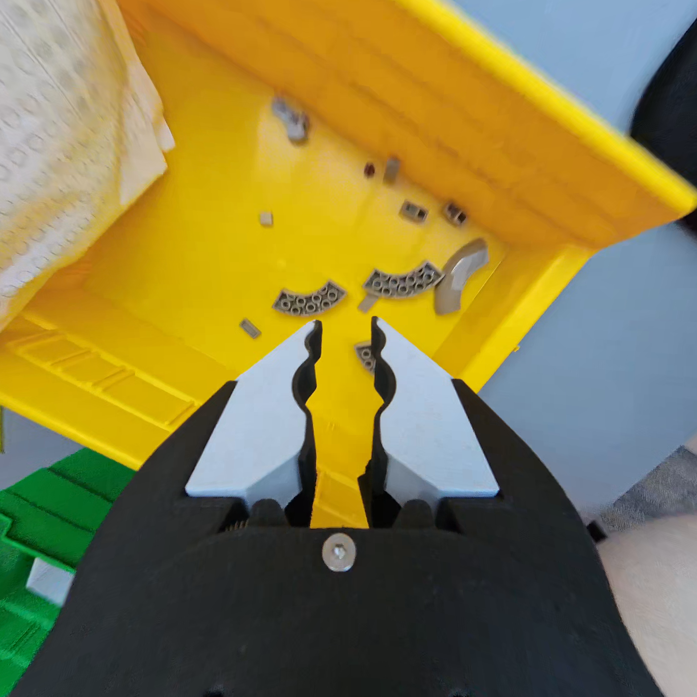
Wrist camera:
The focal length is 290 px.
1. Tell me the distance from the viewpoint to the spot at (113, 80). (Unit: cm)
The depth is 14.0 centimetres.
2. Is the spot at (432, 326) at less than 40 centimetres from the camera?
yes
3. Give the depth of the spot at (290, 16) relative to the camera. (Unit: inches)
4.6 inches from the camera.
